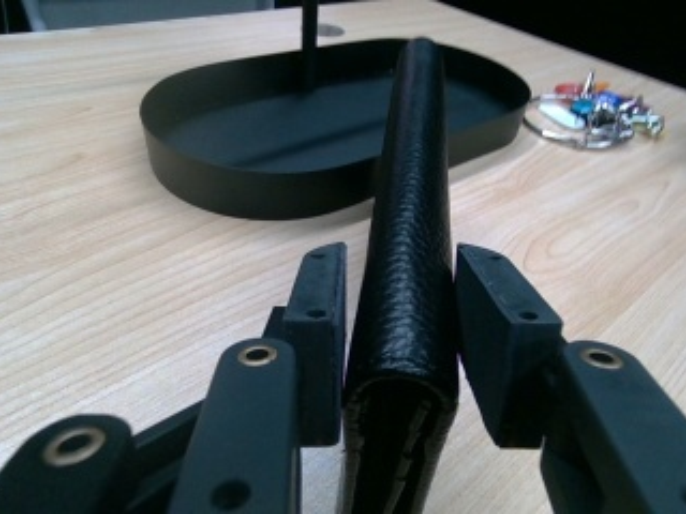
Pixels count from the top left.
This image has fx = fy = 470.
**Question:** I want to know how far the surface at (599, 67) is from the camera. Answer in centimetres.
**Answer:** Approximately 52 centimetres

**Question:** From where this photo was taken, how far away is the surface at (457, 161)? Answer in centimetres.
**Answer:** Approximately 31 centimetres

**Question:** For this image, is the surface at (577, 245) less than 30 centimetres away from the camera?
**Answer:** Yes

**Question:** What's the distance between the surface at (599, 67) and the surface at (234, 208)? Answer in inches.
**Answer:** Approximately 19 inches

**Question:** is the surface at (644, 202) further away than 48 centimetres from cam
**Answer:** No

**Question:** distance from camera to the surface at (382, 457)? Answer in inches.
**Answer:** Approximately 3 inches

